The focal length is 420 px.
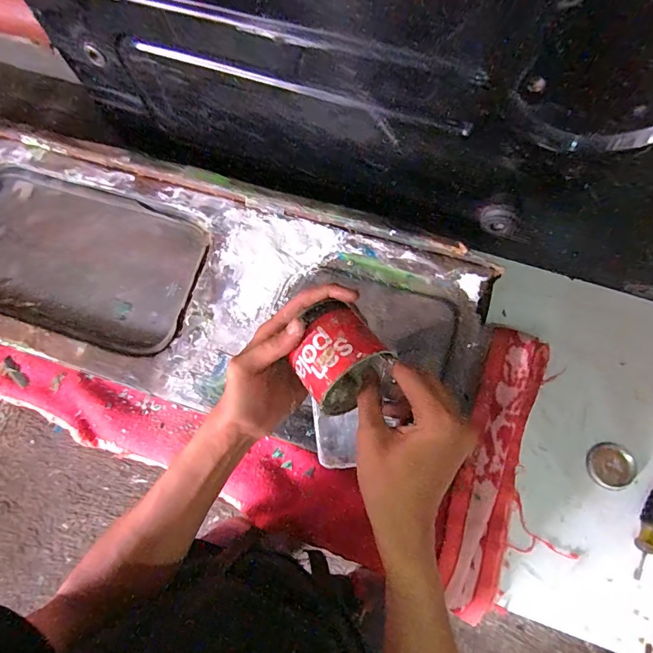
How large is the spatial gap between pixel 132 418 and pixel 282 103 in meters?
0.552

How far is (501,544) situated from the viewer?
24.67 inches

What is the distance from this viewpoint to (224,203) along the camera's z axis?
71.7 centimetres

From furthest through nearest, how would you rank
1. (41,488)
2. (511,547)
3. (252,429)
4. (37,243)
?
(41,488) → (37,243) → (511,547) → (252,429)

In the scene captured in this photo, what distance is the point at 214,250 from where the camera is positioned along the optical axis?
69.2cm

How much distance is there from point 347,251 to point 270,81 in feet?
0.856

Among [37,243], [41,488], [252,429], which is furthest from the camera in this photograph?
[41,488]

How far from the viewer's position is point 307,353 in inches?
12.31

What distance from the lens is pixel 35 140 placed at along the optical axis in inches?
29.15

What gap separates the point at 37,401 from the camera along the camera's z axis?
2.233 ft

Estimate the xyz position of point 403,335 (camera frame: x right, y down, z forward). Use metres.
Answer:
(0.117, 0.020, 0.662)

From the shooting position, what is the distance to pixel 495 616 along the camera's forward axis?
3.817 feet

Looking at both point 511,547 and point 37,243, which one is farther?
point 37,243

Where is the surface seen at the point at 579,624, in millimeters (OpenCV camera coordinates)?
(374, 447, 607)

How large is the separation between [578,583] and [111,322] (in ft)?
2.749

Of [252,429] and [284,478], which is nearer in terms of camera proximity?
[252,429]

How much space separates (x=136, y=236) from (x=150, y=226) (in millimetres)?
29

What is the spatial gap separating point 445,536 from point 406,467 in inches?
15.94

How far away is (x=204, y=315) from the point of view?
2.178ft

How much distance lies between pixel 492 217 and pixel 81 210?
0.681 metres

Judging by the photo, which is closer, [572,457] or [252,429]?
[252,429]

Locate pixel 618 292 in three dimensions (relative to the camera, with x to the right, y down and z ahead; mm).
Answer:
(506, -51, 780)

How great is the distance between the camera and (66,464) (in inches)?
49.33
